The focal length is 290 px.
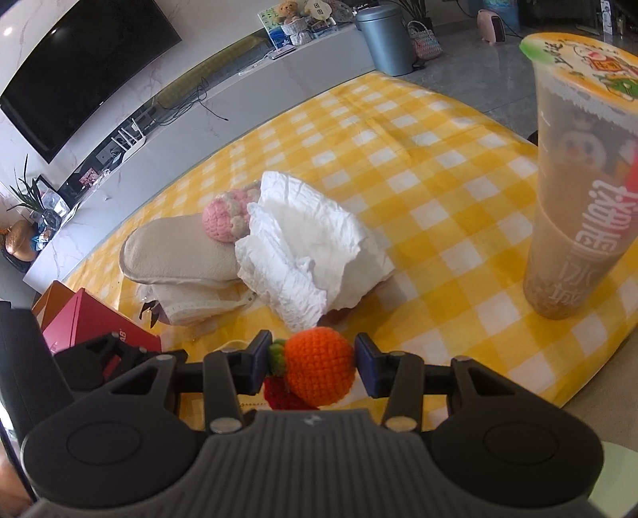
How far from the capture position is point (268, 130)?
47.5 centimetres

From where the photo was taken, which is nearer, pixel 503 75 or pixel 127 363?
pixel 127 363

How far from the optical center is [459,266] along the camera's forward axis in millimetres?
211

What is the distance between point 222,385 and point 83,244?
2.21 m

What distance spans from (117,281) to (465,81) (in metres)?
1.47

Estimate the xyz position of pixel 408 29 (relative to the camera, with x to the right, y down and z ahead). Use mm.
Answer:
(491, -1247, 1121)

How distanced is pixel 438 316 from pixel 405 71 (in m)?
1.52

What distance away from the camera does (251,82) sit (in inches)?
50.83

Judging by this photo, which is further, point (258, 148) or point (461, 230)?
point (258, 148)

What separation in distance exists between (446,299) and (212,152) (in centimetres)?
161.6

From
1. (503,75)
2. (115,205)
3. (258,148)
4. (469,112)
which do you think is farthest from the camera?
(115,205)

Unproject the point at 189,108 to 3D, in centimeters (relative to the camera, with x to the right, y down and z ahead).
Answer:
(-67.1, -87.0, 134.1)

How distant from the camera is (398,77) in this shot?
124.5 centimetres

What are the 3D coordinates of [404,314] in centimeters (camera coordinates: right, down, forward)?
(6.6, 3.3, 21.0)

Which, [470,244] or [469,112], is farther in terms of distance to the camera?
[469,112]

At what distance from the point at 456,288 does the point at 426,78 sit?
1393 millimetres

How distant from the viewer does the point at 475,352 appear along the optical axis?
0.569ft

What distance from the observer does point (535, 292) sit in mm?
155

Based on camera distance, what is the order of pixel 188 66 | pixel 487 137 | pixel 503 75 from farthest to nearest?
1. pixel 188 66
2. pixel 503 75
3. pixel 487 137

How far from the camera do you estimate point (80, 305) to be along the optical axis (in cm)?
20.8

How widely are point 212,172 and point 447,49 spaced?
168.7cm

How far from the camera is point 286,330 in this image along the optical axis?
244mm

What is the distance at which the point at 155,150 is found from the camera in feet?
4.56
